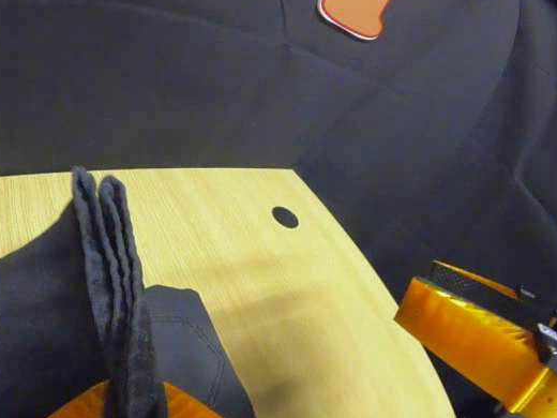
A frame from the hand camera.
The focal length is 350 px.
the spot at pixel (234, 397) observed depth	30.1 centimetres
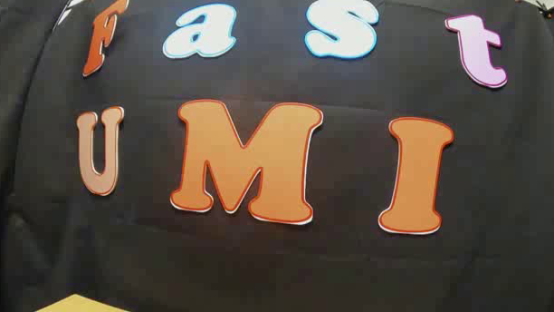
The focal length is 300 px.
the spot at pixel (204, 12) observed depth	73.7 centimetres
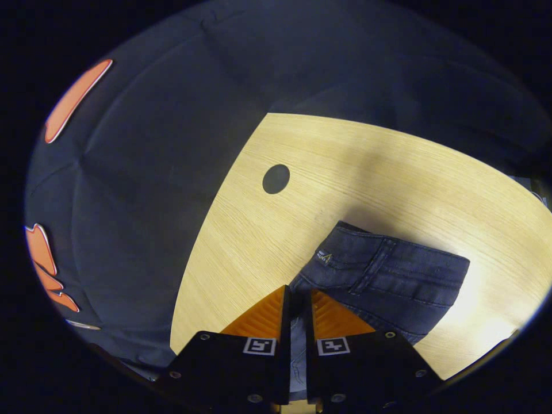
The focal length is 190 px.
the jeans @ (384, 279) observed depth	14.1 centimetres
